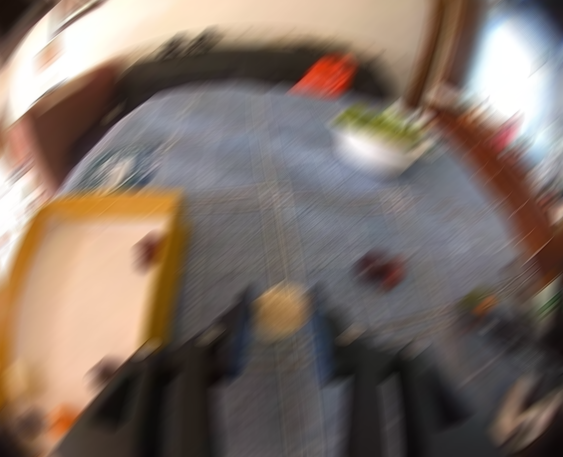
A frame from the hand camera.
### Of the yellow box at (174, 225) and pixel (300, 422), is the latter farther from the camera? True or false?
false

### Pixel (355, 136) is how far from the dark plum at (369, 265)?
17.0 centimeters

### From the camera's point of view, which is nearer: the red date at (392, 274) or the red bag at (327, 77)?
the red date

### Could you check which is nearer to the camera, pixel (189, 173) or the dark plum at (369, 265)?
the dark plum at (369, 265)

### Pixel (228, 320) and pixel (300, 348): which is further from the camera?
pixel (300, 348)

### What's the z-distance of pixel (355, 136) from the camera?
24.6 centimeters

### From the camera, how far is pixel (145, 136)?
30.9 centimeters

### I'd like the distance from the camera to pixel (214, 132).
31.2 centimeters

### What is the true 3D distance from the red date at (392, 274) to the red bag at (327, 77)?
98.0 centimeters

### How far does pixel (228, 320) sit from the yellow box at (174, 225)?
11.1 centimeters

